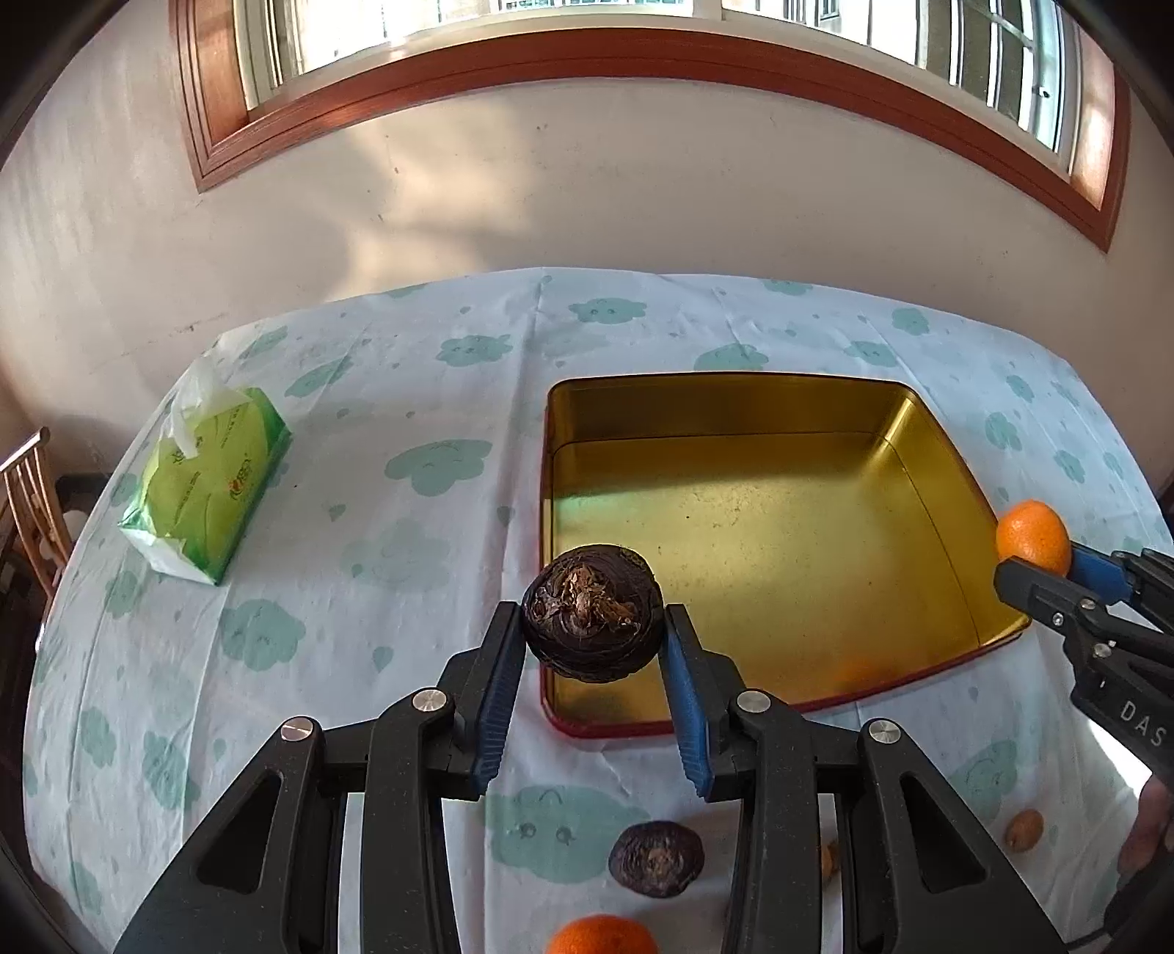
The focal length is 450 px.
Would a gripper moving from the green tissue pack to the dark wrinkled fruit at (593, 610) need to go leftward in the frame?
=> No
Sweeping your eyes left to right across the picture, which one do you see second, the green tissue pack or the dark wrinkled fruit at (593, 610)?
=> The dark wrinkled fruit
If each half of the frame held a separate inventory, which half's inventory, left or right, would contain the cloud-print cloth at (389, 534)?
=> Left
With x growing to the right, is centre_x minus the cloud-print cloth at (389, 534)'s x less than zero?
=> No
